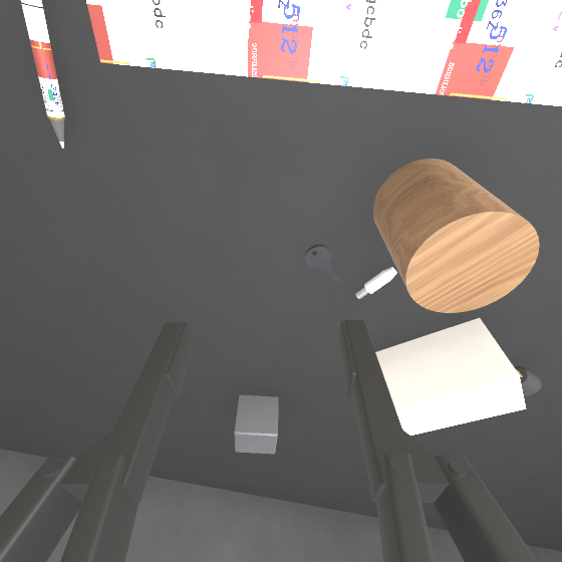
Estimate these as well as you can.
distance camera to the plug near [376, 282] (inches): 9.3
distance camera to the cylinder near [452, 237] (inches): 5.4
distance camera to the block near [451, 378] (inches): 9.6
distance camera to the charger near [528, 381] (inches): 11.5
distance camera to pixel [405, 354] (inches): 11.0
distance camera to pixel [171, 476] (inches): 19.5
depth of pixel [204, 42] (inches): 6.1
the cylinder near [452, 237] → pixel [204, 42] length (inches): 6.0
